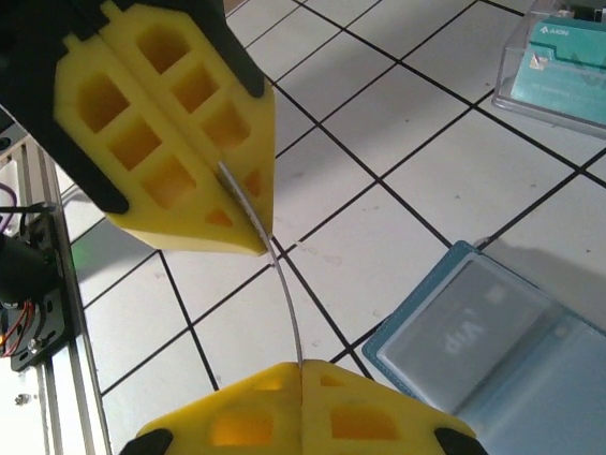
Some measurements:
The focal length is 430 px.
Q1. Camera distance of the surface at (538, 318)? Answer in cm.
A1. 25.0 cm from the camera.

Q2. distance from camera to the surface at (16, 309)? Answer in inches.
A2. The surface at (16, 309) sits about 17.0 in away.

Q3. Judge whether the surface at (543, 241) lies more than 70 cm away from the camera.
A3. Nope.

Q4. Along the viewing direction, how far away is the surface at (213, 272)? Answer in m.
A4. I'd say 0.374 m.

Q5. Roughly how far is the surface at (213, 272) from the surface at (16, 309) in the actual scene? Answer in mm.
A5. approx 234 mm

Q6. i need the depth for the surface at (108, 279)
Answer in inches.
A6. It's roughly 16.6 in from the lens.

